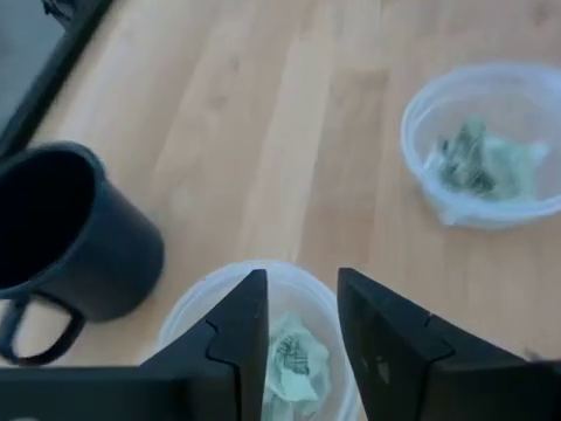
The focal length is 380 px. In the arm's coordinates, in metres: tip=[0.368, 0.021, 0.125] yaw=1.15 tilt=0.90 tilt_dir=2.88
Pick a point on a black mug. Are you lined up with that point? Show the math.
Black mug: pixel (55, 244)
Spot straight below the gripper: (328, 359)
Error right in the image ≈ -0.197 m
Error up in the image ≈ 0.087 m
Image right, in the arm's axes = (cos(yaw), sin(yaw)) = (cos(1.15), sin(1.15)) = (0.408, 0.913)
Image up, in the arm's axes = (-sin(yaw), cos(yaw)) = (-0.913, 0.408)
Move = error right × image right + error up × image up = -0.197 × (0.408, 0.913) + 0.087 × (-0.913, 0.408) = (-0.160, -0.144) m
New position = tip + move = (0.368, 0.021) + (-0.160, -0.144) = (0.208, -0.123) m
Length of the move = √((-0.160)² + (-0.144)²) = 0.215 m
Lined up (within 0.02 m)? 0.215 ≥ 0.02, so no
